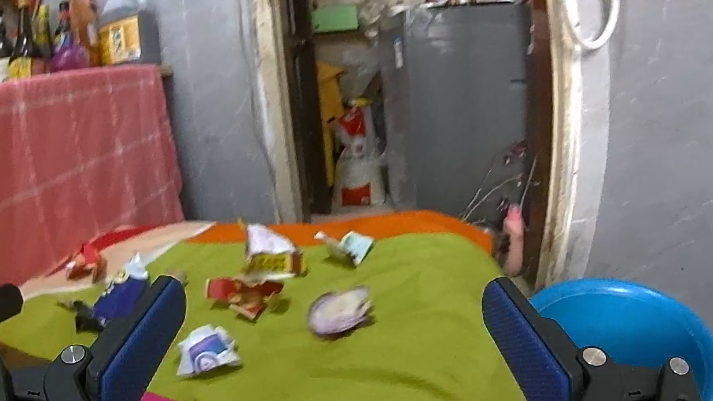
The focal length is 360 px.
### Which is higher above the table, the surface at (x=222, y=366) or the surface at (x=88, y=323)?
the surface at (x=88, y=323)

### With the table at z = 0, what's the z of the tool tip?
around 9.5 cm

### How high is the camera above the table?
around 16.8 cm

